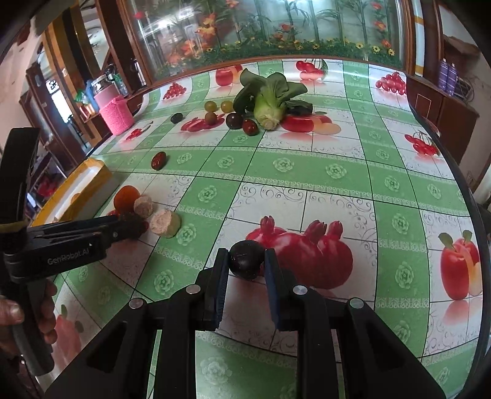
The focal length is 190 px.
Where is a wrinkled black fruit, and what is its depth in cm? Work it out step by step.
Location: (246, 254)
Edge pixels: (239, 277), (251, 240)
Size in the image = √((251 - 239)² + (277 - 240)²) = 39 px
True size ≈ 2.5 cm
Distance from the camera = focal length · true size / size in the image = 190 · 2.5 / 39 = 12.2 cm
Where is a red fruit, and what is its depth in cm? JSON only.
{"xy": [338, 257], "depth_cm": 12.6}
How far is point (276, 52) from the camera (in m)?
0.821
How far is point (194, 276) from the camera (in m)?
0.140
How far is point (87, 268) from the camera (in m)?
0.161
